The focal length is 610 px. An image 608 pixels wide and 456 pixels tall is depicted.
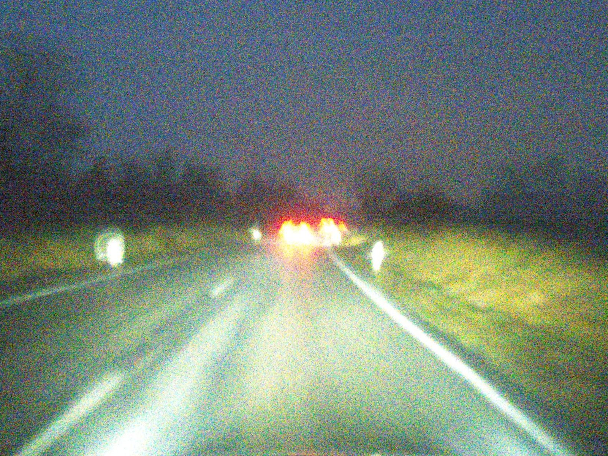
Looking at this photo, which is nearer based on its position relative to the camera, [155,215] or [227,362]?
[227,362]

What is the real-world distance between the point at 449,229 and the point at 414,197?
2.54 m

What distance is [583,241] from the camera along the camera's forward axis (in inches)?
663

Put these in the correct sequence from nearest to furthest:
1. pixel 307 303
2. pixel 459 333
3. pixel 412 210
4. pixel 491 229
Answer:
pixel 459 333 < pixel 307 303 < pixel 491 229 < pixel 412 210

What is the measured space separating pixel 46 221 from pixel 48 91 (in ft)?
34.6

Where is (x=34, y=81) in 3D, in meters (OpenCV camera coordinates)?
(-13.73, -7.07, 31.04)

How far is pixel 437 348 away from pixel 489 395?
79.8 inches

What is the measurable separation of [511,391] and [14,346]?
5818mm

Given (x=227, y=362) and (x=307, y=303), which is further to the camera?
(x=307, y=303)

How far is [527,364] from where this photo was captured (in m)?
7.04

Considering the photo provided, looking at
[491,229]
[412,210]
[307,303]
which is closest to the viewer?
[307,303]

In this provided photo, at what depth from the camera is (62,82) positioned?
1315 inches

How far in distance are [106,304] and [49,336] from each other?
133 inches

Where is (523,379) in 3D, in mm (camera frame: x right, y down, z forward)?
(2339, 1539, 6567)

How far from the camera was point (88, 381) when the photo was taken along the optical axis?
19.5 ft

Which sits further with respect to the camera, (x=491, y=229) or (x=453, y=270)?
(x=491, y=229)

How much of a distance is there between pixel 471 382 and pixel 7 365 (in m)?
4.96

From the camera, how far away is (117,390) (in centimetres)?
568

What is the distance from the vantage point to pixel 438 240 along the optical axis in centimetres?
2925

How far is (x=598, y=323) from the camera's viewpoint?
32.3 ft

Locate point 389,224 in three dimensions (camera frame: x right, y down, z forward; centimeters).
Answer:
(581, -25, 4162)

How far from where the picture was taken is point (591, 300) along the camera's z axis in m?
11.9

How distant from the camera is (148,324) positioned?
9.58 metres
